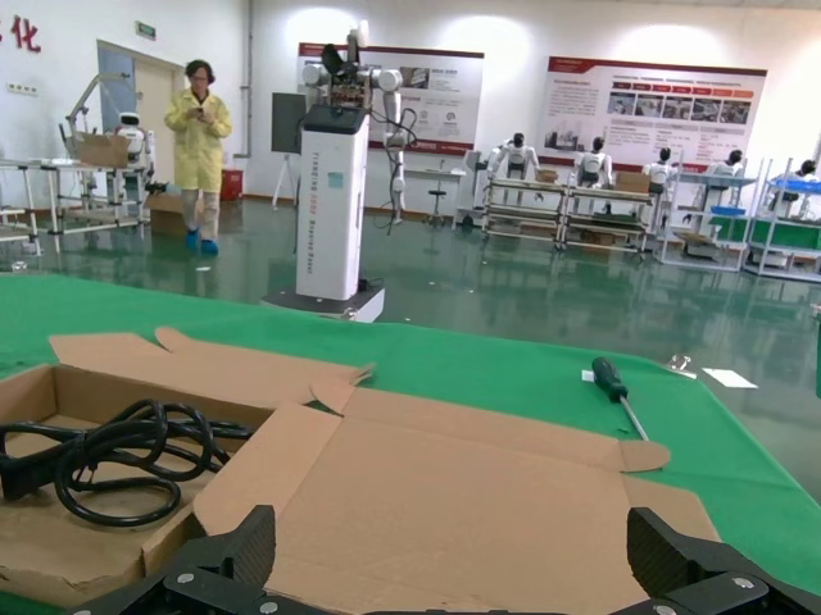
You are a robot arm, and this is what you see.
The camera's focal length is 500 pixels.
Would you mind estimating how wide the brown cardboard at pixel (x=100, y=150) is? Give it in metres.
0.3 m
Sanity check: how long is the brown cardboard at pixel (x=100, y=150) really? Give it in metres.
0.4 m
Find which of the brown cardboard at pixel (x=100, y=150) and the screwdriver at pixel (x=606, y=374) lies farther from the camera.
the brown cardboard
